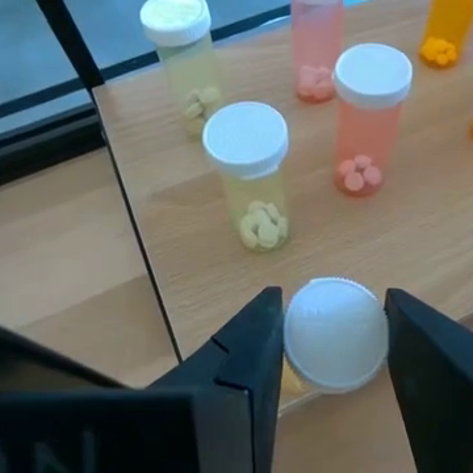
Question: If the small medicine bottle at 372,76 were in the middle of the frame, which direction, right or left, would the camera turn to put the broad white cap at 246,130 there instead?
Answer: Left.

Question: If the broad white cap at 246,130 slid steadily leftward across the picture while the small medicine bottle at 372,76 stayed put, would their side-to-side gap shrink at first?
Answer: No.

